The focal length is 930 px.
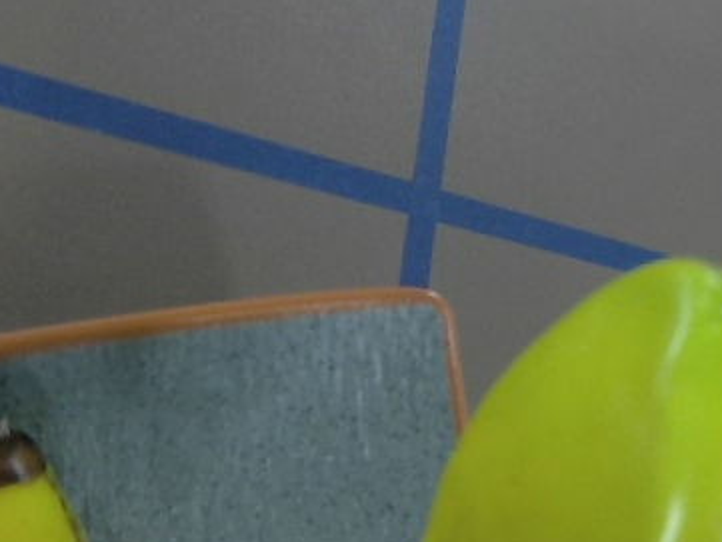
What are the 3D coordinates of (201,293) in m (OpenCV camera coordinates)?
(-0.042, 0.006, 0.247)

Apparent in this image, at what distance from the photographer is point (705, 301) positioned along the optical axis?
0.15 meters

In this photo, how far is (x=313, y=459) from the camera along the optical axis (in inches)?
7.97

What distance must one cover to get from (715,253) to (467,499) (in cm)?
22.8

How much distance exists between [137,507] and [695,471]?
0.11 m

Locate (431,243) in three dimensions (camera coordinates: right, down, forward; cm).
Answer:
(2.1, -0.9, 28.2)

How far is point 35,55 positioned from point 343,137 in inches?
3.35

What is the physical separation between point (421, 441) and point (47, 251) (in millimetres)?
101

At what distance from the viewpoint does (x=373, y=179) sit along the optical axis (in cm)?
27.4

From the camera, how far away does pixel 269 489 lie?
19.9cm

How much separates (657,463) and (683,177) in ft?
0.72

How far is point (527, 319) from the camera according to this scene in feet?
0.98

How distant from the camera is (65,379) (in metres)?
0.17

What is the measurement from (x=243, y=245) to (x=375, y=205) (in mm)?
43

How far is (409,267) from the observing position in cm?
27.8

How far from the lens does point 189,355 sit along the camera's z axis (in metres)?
0.19

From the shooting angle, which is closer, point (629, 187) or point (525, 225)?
point (525, 225)

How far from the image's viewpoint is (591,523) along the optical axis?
13.7 cm

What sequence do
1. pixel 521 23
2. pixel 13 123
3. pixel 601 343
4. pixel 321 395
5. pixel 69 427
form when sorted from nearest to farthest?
pixel 601 343, pixel 69 427, pixel 321 395, pixel 13 123, pixel 521 23

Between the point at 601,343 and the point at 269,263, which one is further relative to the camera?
the point at 269,263

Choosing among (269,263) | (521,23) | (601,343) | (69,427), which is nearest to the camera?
(601,343)

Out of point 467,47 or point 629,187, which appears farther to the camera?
point 629,187

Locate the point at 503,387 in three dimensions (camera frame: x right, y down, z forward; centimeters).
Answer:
(2.4, 2.0, 15.8)
